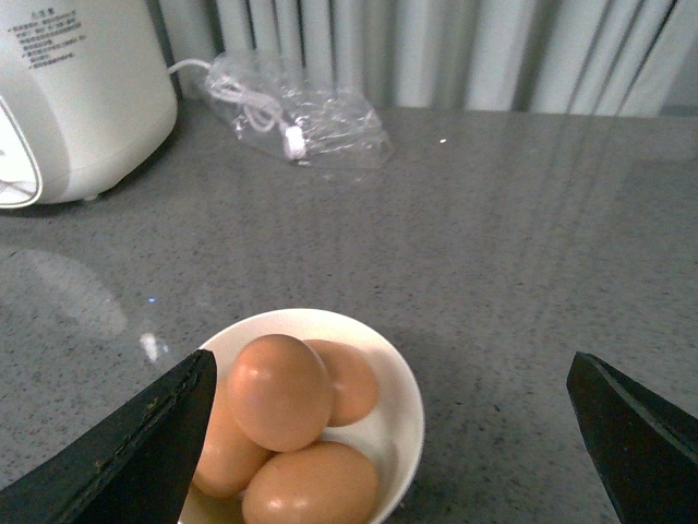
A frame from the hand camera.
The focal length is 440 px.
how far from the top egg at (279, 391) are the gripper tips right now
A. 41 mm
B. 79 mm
B
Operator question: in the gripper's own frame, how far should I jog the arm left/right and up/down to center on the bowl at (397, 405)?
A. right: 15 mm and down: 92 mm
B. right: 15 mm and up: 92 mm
A
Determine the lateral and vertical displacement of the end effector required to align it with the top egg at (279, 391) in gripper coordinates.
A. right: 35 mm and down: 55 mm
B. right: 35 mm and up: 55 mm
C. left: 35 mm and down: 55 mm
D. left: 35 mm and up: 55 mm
C
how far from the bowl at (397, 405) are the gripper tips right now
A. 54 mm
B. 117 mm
B
